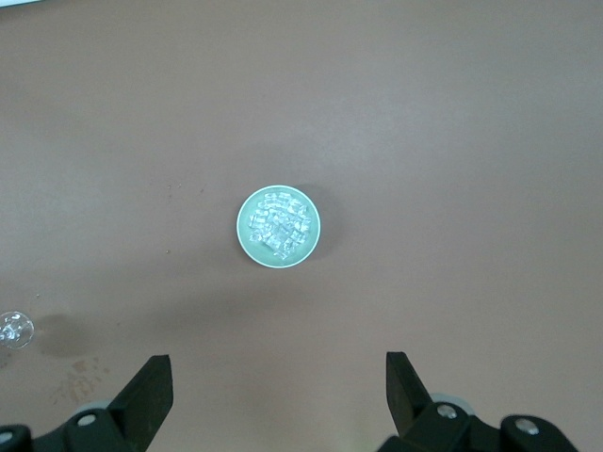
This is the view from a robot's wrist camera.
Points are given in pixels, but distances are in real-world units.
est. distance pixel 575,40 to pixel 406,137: 0.32 metres.
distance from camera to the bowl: 0.61 metres.
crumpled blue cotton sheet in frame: No.
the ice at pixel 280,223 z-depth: 0.61 metres.
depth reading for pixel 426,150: 0.62 metres.
